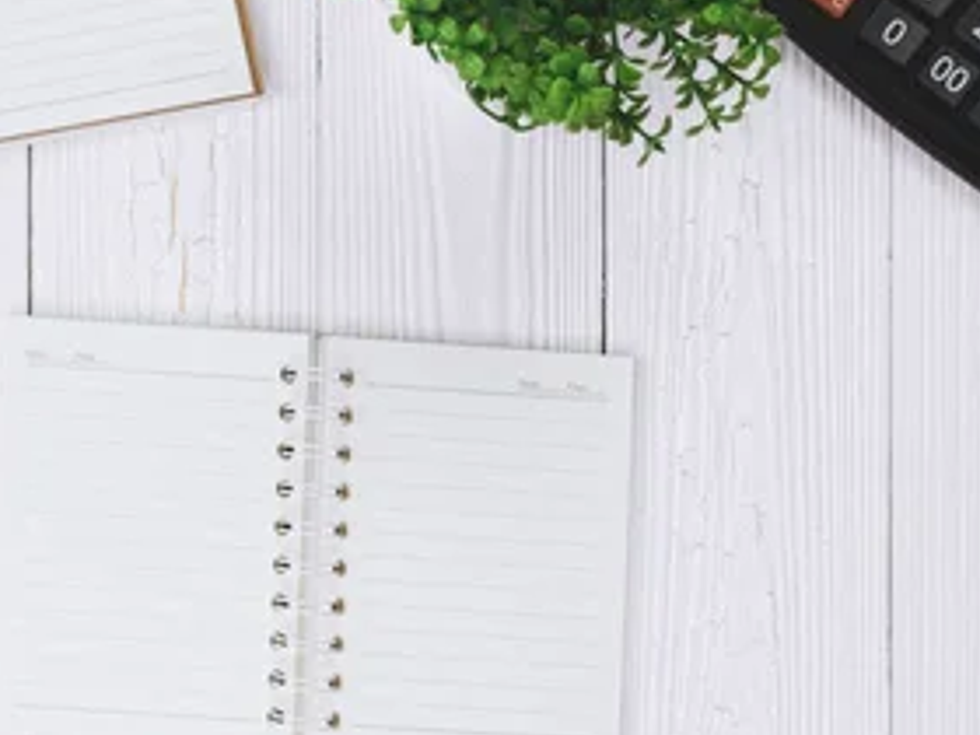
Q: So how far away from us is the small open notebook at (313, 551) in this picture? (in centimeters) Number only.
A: 93.9
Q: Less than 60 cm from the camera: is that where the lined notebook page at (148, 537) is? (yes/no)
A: no
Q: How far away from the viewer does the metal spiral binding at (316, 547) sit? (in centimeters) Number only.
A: 93.9
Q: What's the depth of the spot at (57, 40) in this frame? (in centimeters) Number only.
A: 92.7
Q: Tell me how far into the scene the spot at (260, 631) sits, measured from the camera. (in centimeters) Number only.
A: 94.0
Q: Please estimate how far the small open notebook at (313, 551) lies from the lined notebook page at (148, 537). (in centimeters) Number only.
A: 5.7
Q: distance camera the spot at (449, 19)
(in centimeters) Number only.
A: 83.8
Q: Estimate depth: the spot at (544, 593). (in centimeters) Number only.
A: 94.2
